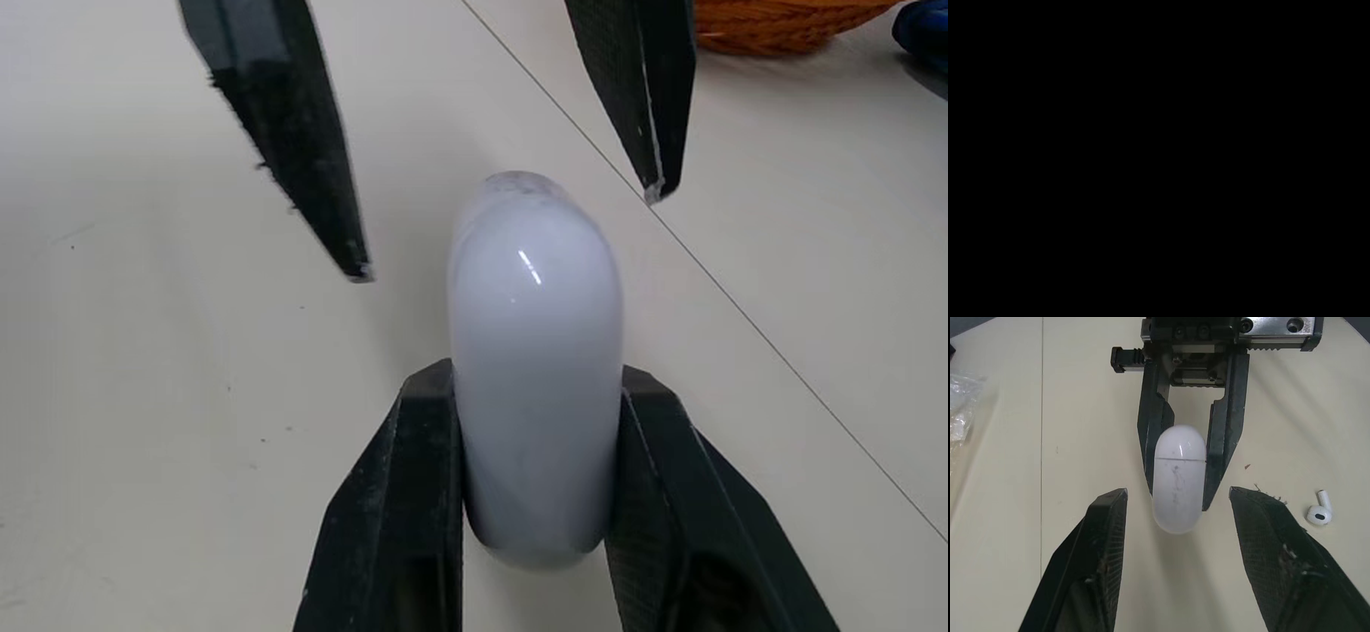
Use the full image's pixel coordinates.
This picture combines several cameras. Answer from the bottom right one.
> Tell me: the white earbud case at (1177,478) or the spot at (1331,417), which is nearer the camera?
The white earbud case at (1177,478)
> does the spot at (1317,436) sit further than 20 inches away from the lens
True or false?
False
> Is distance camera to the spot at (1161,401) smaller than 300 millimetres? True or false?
True
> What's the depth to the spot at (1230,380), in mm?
119 millimetres
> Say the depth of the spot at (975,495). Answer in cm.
33.6 centimetres
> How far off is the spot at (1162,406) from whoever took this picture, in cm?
12.7 centimetres
